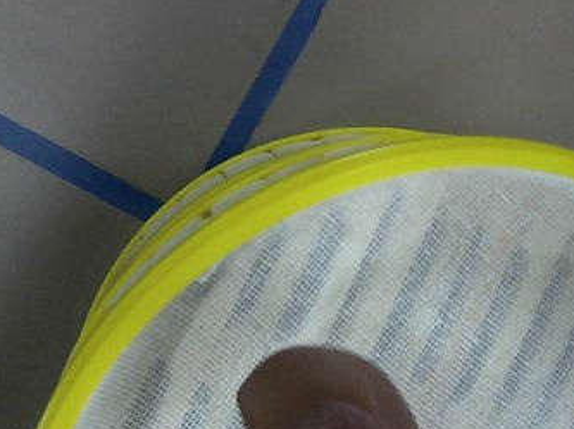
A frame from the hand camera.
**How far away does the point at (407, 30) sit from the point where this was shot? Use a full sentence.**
The range from the camera to the point at (407, 30) is 30.7 cm.

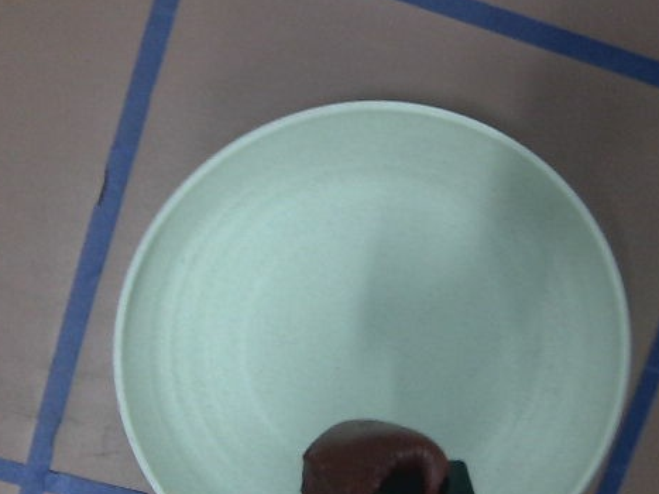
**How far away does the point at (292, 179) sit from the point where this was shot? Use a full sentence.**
The range from the camera to the point at (292, 179) is 26.6 cm.

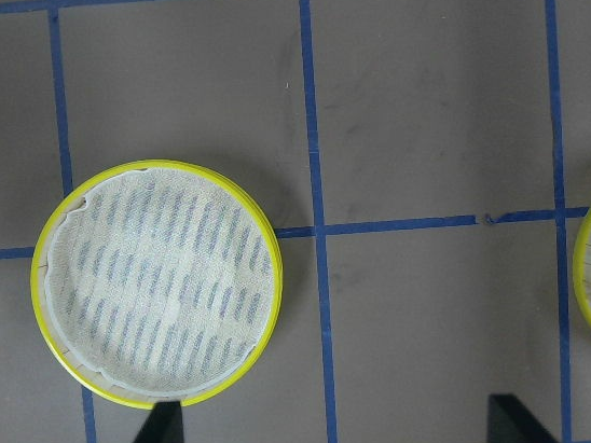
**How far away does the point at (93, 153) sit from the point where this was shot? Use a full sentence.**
The range from the camera to the point at (93, 153) is 49.2 cm.

